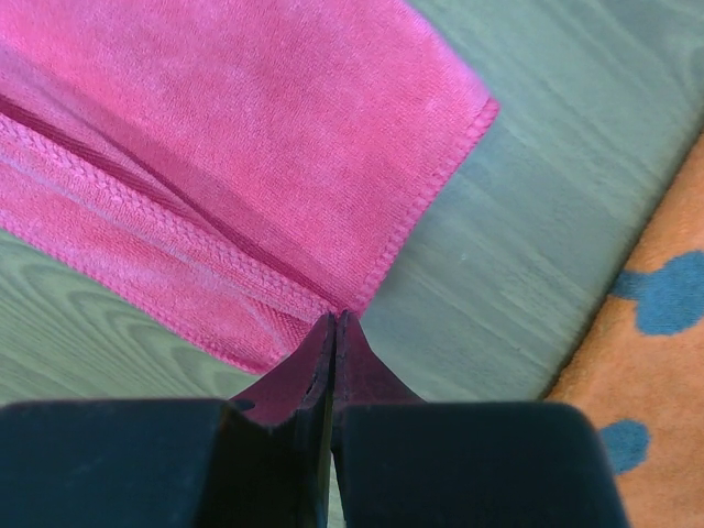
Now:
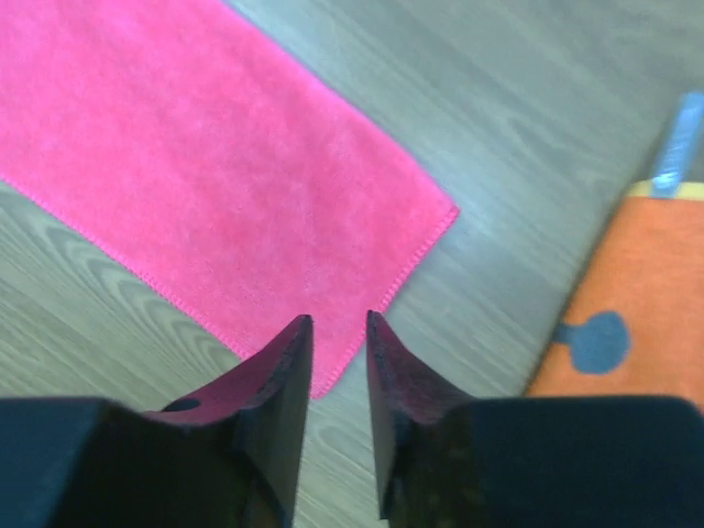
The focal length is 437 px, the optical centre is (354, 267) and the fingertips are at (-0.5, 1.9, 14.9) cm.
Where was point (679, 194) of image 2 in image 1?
out of view
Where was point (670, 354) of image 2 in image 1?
out of view
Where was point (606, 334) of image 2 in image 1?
[687, 283]
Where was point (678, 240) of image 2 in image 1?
out of view
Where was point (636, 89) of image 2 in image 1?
out of view
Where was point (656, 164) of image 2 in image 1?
out of view
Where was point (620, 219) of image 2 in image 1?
out of view
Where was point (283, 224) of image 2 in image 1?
[220, 141]
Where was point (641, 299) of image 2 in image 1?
out of view
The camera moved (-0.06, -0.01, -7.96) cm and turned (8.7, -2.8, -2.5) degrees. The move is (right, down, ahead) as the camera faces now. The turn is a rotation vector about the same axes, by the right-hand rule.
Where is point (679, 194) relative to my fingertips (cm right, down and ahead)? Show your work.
Match in image 1: out of view, so can't triangulate
Depth ~ 22.1 cm
Right of the camera ~ 16.7 cm
Down from the camera ~ -3.8 cm
From the fingertips = (right, down, depth) - fingertips = (16.7, -3.8, 22.1) - (-0.5, 1.9, 14.9) = (17.2, -5.7, 7.2) cm
Between the fingers? no
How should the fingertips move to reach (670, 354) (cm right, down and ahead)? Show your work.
Match in image 1: out of view, so can't triangulate
Depth ~ 24.6 cm
Right of the camera ~ 18.1 cm
Down from the camera ~ 5.0 cm
From the fingertips = (right, down, depth) - fingertips = (18.1, 5.0, 24.6) - (-0.5, 1.9, 14.9) = (18.6, 3.1, 9.7) cm
Between the fingers? no
